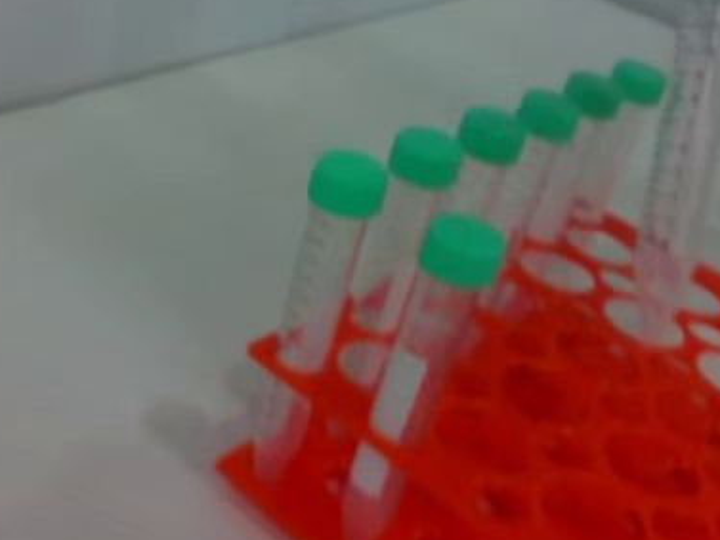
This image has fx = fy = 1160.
- I'd like to know how much farther the spot at [306, 182] is than the orange-red rack near [612, 508] from where the camera is. Measure in mm. Roughly is fine.
- The distance from the camera to the spot at [306, 182] exceeds that to the orange-red rack near [612, 508] by 225 mm.
- I'd like to know how much farther the spot at [510, 18] is than the spot at [296, 395] from where the camera is. Measure in mm. Roughly is fine.
- The distance from the camera to the spot at [510, 18] exceeds that to the spot at [296, 395] by 520 mm.
- the depth at the spot at [100, 394], in mm? Roughly is fine.
- The camera is separated from the spot at [100, 394] by 385 mm.
- What is the distance between the spot at [306, 182] and the orange-red rack near [612, 508], measured point to point, in mm? Roughly is fine.
- The Euclidean distance from the spot at [306, 182] to the orange-red rack near [612, 508] measures 266 mm.
- What depth would a depth sensor at the camera report for the spot at [386, 205], in mm? Roughly is fine.
- The spot at [386, 205] appears at a camera distance of 344 mm.
- Straight-line distance, the spot at [138, 476] to the spot at [482, 178], in mm? Roughly is fine.
- distance from the spot at [138, 476] to the spot at [482, 178] is roughly 141 mm
- Distance of the spot at [138, 476] from the lens, in mm? Roughly is fine.
- Measured from the camera, the spot at [138, 476] is 359 mm away.
- What is the Euclidean distance between the spot at [100, 394] and the spot at [296, 395], in mm? Roughly is fine.
- The straight-line distance between the spot at [100, 394] and the spot at [296, 395] is 81 mm.
